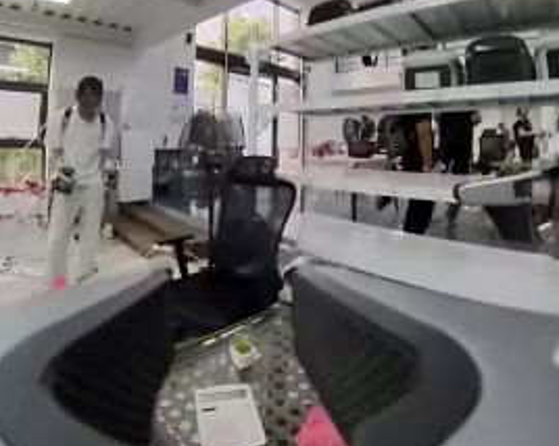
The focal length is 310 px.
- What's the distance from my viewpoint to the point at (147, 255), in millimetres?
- I'd say 2941 millimetres.
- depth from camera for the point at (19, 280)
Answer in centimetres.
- Depth: 217.4 centimetres.
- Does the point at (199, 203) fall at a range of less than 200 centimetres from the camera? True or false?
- False
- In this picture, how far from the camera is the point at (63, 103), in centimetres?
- Approximately 335.3 centimetres.
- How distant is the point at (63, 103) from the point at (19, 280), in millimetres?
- The distance is about 2503 millimetres.
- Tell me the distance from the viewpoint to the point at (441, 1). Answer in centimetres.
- Close to 105.7 centimetres.
